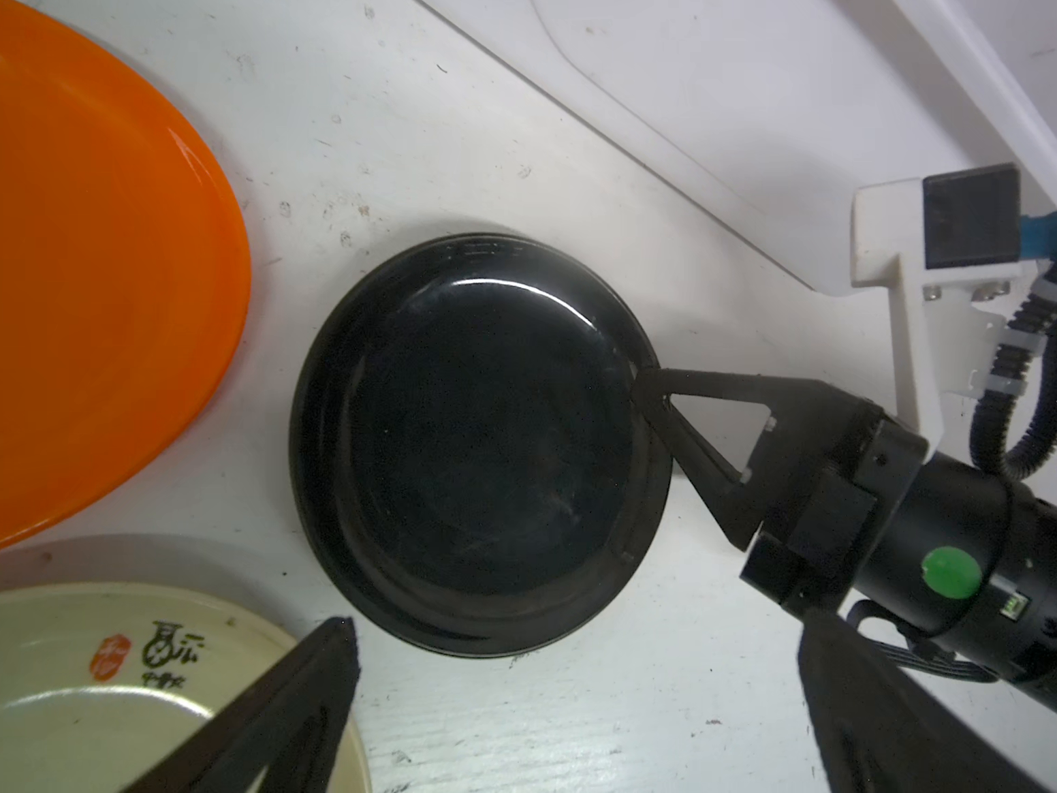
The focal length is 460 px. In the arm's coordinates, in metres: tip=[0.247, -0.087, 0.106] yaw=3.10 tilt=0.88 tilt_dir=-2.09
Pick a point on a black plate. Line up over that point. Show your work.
Black plate: at (475, 442)
Where the gripper would land: (466, 588)
Error right in the image ≈ 0.000 m
Error up in the image ≈ 0.051 m
Image right, in the arm's axes = (cos(yaw), sin(yaw)) = (cos(3.10), sin(3.10)) = (-0.999, 0.042)
Image up, in the arm's axes = (-sin(yaw), cos(yaw)) = (-0.042, -0.999)
Move = error right · image right + error up · image up = 0.000 · (-0.999, 0.042) + 0.051 · (-0.042, -0.999) = (-0.002, -0.051) m
New position = tip + move = (0.247, -0.087) + (-0.002, -0.051) = (0.245, -0.138) m
Length of the move = √((-0.002)² + (-0.051)²) = 0.051 m
Lined up before moving (within 0.02 m)? 0.051 ≥ 0.02, so no
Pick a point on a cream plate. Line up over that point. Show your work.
Cream plate: at (45, 690)
Where the gripper would land: (466, 588)
Error right in the image ≈ -0.104 m
Error up in the image ≈ -0.014 m
Image right, in the arm's axes = (cos(yaw), sin(yaw)) = (cos(3.10), sin(3.10)) = (-0.999, 0.042)
Image up, in the arm's axes = (-sin(yaw), cos(yaw)) = (-0.042, -0.999)
Move = error right · image right + error up · image up = -0.104 · (-0.999, 0.042) + (-0.014) · (-0.042, -0.999) = (0.104, 0.010) m
New position = tip + move = (0.247, -0.087) + (0.104, 0.010) = (0.351, -0.077) m
Length of the move = √(0.104² + 0.010²) = 0.104 m
Lined up before moving (within 0.02 m)? 0.104 ≥ 0.02, so no
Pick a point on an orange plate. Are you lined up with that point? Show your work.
Orange plate: at (65, 272)
Where the gripper would land: (466, 588)
Error right in the image ≈ -0.125 m
Error up in the image ≈ 0.087 m
Image right, in the arm's axes = (cos(yaw), sin(yaw)) = (cos(3.10), sin(3.10)) = (-0.999, 0.042)
Image up, in the arm's axes = (-sin(yaw), cos(yaw)) = (-0.042, -0.999)
Move = error right · image right + error up · image up = -0.125 · (-0.999, 0.042) + 0.087 · (-0.042, -0.999) = (0.121, -0.092) m
New position = tip + move = (0.247, -0.087) + (0.121, -0.092) = (0.368, -0.179) m
Length of the move = √(0.121² + (-0.092)²) = 0.152 m
Lined up (within 0.02 m)? 0.152 ≥ 0.02, so no
